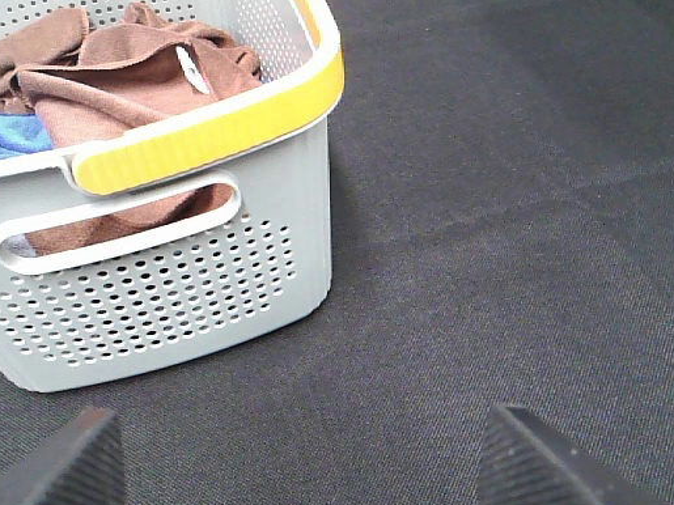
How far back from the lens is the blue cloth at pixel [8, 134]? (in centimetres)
48.4

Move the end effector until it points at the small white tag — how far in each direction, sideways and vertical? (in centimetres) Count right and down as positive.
(-7.7, -5.0)

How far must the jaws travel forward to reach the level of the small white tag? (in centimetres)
44.0

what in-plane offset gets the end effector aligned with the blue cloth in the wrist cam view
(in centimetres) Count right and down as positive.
(-21.1, -0.4)

